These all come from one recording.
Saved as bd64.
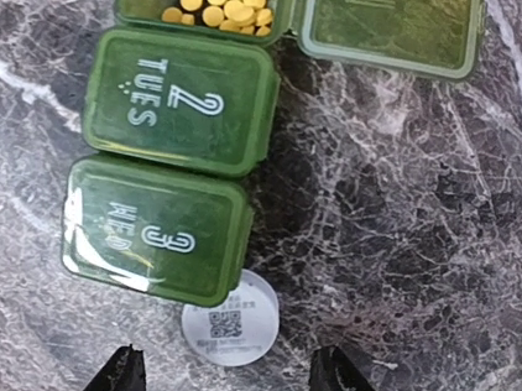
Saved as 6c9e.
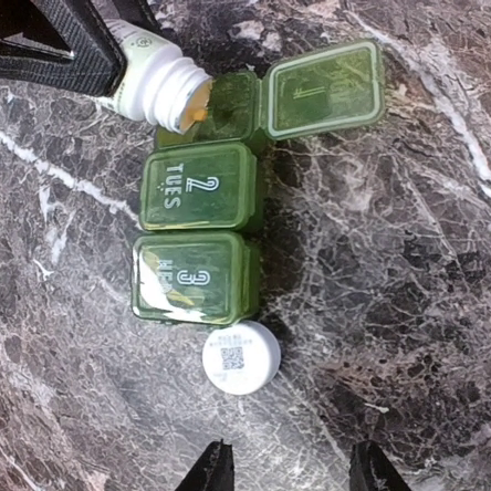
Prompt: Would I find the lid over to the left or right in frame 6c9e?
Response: right

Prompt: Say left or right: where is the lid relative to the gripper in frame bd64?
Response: left

